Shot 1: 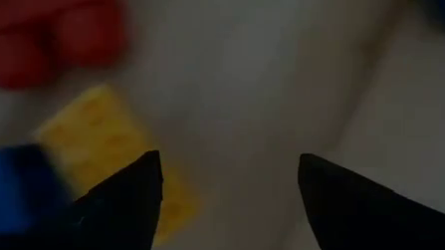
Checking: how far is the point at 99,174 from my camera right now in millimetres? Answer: ~131 millimeters
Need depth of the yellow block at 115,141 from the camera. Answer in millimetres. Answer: ~133 millimeters
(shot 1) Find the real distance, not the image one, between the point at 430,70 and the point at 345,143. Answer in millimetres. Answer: ~50 millimeters
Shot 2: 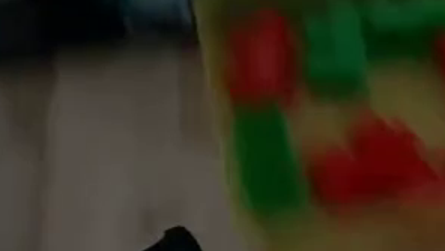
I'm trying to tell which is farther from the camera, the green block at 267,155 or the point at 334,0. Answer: the point at 334,0
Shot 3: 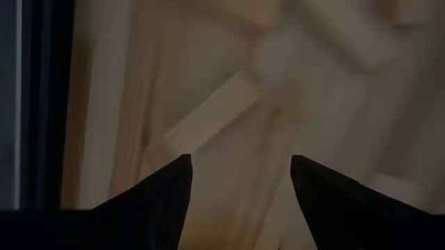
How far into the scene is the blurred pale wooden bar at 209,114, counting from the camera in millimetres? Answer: ~159 millimeters
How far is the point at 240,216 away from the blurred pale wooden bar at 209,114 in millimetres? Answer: ~98 millimeters
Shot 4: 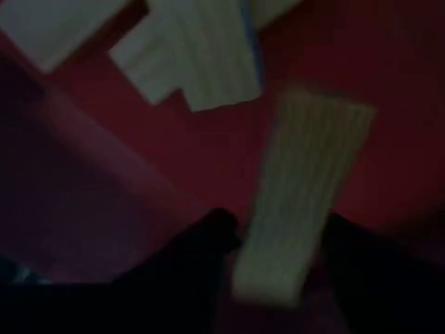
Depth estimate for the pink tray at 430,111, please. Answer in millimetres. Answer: ~109 millimeters
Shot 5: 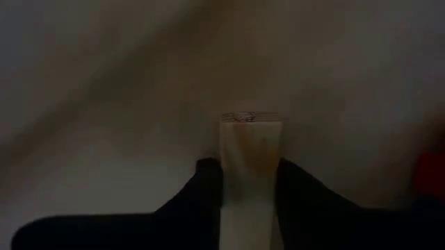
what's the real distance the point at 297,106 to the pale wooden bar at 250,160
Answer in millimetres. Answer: ~33 millimeters
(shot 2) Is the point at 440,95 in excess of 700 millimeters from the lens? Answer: nope
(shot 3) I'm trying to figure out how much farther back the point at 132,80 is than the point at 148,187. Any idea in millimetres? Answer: ~99 millimeters
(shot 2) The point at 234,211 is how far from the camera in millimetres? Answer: ~308 millimeters
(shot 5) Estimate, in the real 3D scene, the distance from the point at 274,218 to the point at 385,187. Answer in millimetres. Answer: ~64 millimeters
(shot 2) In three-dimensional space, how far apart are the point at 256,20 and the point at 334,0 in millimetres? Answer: ~58 millimeters
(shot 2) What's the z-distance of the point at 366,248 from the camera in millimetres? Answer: ~257 millimeters
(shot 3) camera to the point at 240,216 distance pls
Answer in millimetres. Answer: ~195 millimeters
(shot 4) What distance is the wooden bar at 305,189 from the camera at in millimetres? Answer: ~92 millimeters
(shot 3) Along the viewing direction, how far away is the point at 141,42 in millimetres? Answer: ~162 millimeters
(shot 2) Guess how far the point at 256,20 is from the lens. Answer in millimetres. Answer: ~351 millimeters
